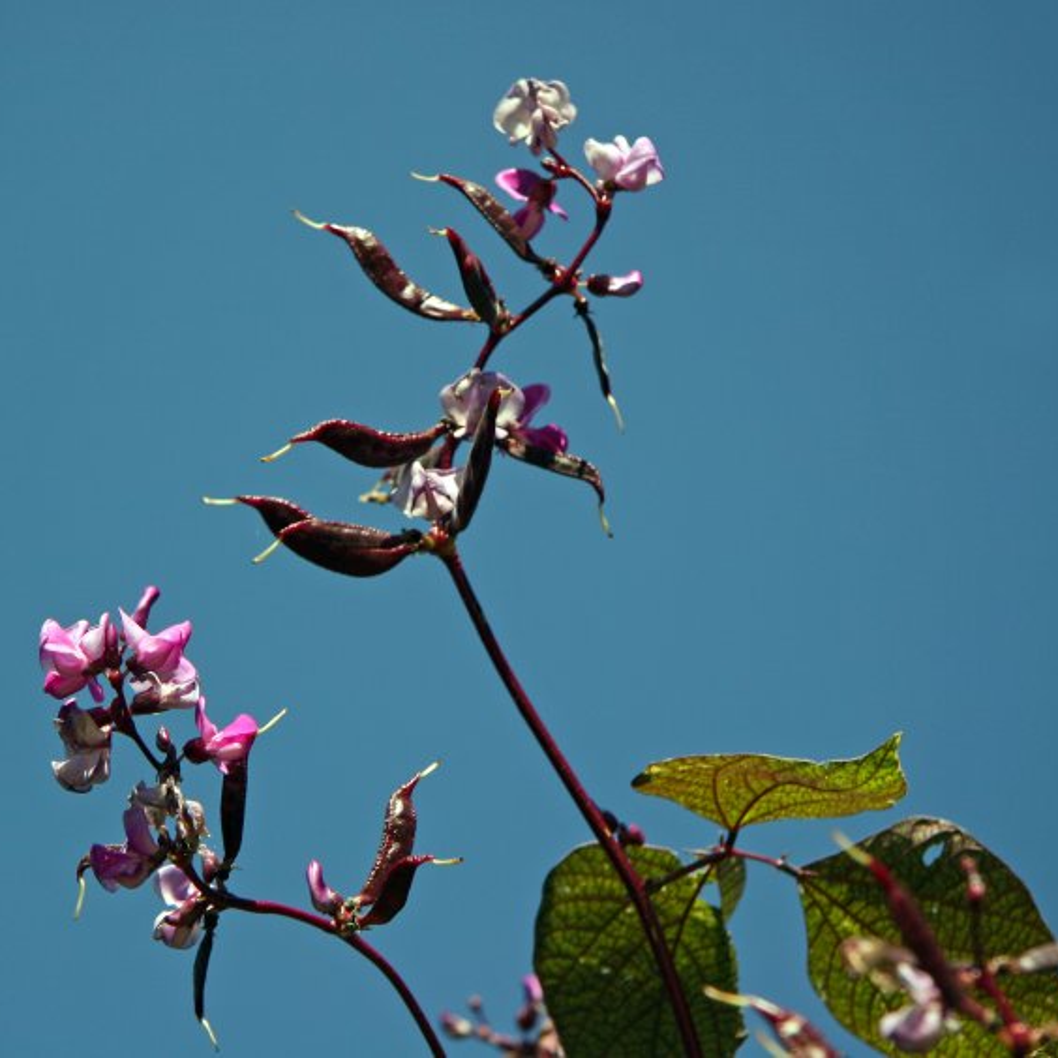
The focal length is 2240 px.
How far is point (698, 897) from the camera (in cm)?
62.2
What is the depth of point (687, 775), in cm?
61.7
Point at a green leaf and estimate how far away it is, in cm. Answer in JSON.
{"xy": [777, 786], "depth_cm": 62.3}
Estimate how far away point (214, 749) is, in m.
0.61
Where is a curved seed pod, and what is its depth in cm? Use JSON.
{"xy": [391, 274], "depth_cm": 60.6}
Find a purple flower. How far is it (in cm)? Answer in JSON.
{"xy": [160, 666], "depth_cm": 60.5}
